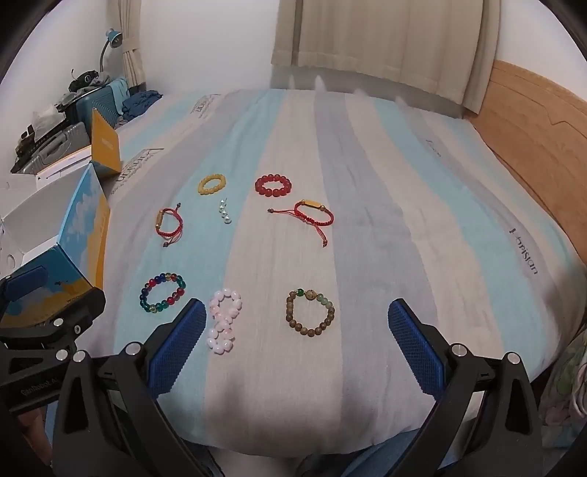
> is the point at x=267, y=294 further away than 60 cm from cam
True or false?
false
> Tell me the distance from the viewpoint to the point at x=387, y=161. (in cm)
It's 55.8 cm away.
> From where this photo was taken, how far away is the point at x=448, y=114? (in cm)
The point at x=448, y=114 sits about 103.9 cm away.
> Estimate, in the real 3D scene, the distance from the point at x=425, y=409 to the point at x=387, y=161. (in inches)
Approximately 22.3 in.
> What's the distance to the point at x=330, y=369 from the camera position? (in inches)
Close to 8.3 in.
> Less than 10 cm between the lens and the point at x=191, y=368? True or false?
false
